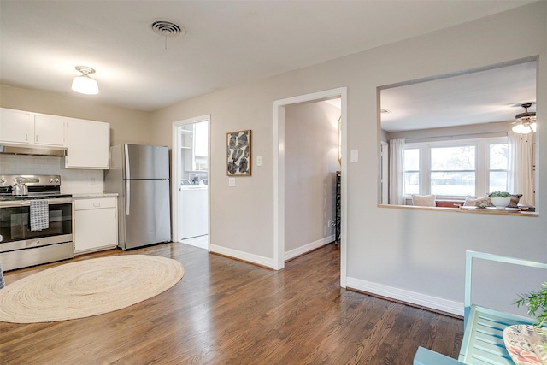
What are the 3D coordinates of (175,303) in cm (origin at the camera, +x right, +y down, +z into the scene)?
(-88, 109, 245)

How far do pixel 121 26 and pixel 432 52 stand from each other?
104 inches

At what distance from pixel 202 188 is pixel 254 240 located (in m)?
2.00

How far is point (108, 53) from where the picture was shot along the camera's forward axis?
2.76m

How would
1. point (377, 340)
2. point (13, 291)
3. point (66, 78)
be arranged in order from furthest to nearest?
point (66, 78), point (13, 291), point (377, 340)

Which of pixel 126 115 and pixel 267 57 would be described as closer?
pixel 267 57

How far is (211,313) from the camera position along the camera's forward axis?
228cm

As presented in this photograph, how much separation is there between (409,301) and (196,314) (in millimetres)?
1881

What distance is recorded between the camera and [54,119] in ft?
12.6

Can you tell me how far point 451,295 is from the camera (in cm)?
227

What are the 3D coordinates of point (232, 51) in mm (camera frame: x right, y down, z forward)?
(-418, -1320, 2748)

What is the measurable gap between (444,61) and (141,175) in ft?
13.7

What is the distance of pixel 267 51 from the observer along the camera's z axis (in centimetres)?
274

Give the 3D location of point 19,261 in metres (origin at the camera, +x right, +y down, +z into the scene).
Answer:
(-3.08, 0.96, 3.30)

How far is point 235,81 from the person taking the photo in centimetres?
362

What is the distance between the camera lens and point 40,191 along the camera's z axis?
12.7ft

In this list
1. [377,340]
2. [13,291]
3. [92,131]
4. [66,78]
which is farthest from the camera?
[92,131]

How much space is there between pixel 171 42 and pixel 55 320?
100 inches

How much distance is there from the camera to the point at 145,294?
2.61 meters

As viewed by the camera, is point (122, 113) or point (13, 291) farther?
point (122, 113)

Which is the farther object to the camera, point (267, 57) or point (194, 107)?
point (194, 107)

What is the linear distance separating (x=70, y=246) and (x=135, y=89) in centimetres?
235

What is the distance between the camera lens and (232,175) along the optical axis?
3857 millimetres
